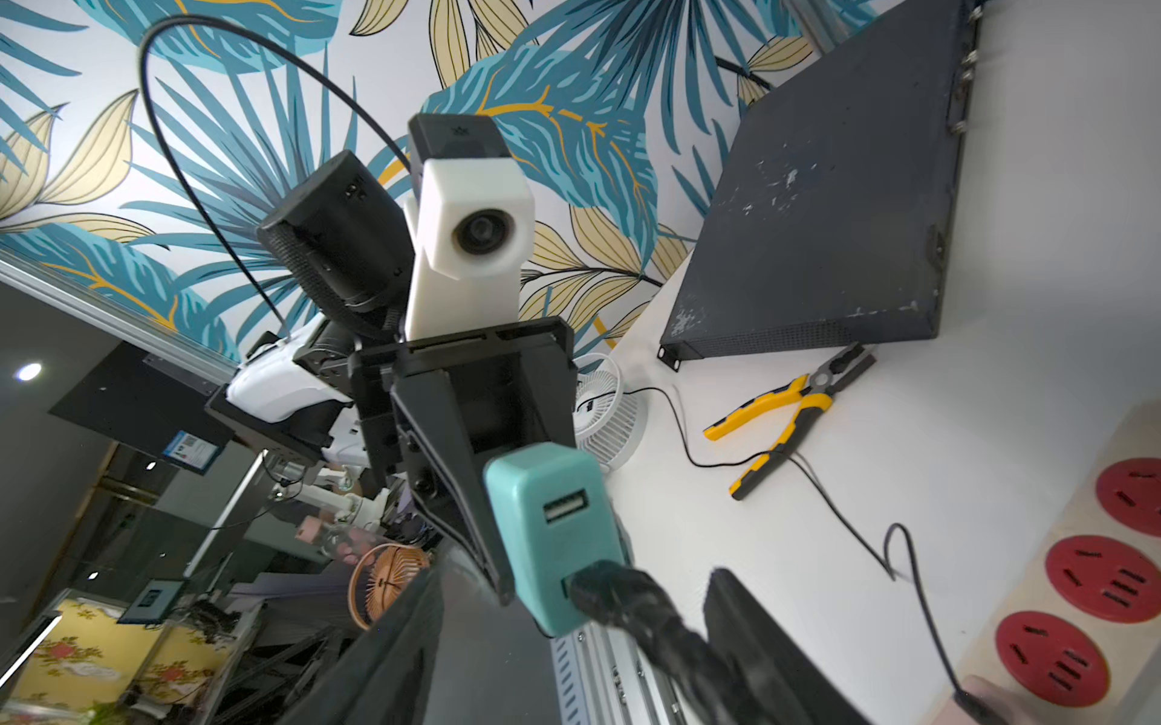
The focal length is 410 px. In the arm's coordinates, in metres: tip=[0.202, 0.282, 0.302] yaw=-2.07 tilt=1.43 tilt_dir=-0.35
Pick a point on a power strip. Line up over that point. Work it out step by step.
Power strip: pixel (1050, 658)
Going straight down, the gripper lands at: (585, 594)
Error right in the image ~ 0.060 m
Error up in the image ~ 0.029 m (measured parallel to the ground, though from here the point appears below the landing spot)
Image right, in the arm's axes = (cos(yaw), sin(yaw)) = (cos(-2.07), sin(-2.07)) = (-0.479, -0.878)
Image up, in the arm's axes = (-sin(yaw), cos(yaw)) = (0.878, -0.479)
Move = error right * image right + error up * image up = 0.060 * (-0.479, -0.878) + 0.029 * (0.878, -0.479) = (-0.003, -0.067) m
Target = tip + move = (0.202, 0.282) + (-0.003, -0.067) = (0.199, 0.215) m
Length of the move = sqrt((-0.003)**2 + (-0.067)**2) = 0.067 m
Lined up before moving (within 0.02 m)? 0.067 >= 0.02, so no
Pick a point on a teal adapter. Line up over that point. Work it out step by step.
Teal adapter: pixel (546, 484)
Going straight down, the gripper lands at: (585, 594)
Error right in the image ~ 0.002 m
Error up in the image ~ 0.021 m
Image right, in the arm's axes = (cos(yaw), sin(yaw)) = (cos(-2.07), sin(-2.07)) = (-0.479, -0.878)
Image up, in the arm's axes = (-sin(yaw), cos(yaw)) = (0.878, -0.479)
Move = error right * image right + error up * image up = 0.002 * (-0.479, -0.878) + 0.021 * (0.878, -0.479) = (0.017, -0.012) m
Target = tip + move = (0.202, 0.282) + (0.017, -0.012) = (0.219, 0.270) m
Length of the move = sqrt(0.017**2 + (-0.012)**2) = 0.021 m
Lined up before moving (within 0.02 m)? 0.021 >= 0.02, so no
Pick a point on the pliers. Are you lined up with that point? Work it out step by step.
Pliers: pixel (812, 388)
Going straight down, the gripper lands at: (585, 594)
Error right in the image ~ 0.034 m
Error up in the image ~ 0.241 m
Image right, in the arm's axes = (cos(yaw), sin(yaw)) = (cos(-2.07), sin(-2.07)) = (-0.479, -0.878)
Image up, in the arm's axes = (-sin(yaw), cos(yaw)) = (0.878, -0.479)
Move = error right * image right + error up * image up = 0.034 * (-0.479, -0.878) + 0.241 * (0.878, -0.479) = (0.195, -0.145) m
Target = tip + move = (0.202, 0.282) + (0.195, -0.145) = (0.397, 0.137) m
Length of the move = sqrt(0.195**2 + (-0.145)**2) = 0.243 m
Lined up (within 0.02 m)? 0.243 >= 0.02, so no
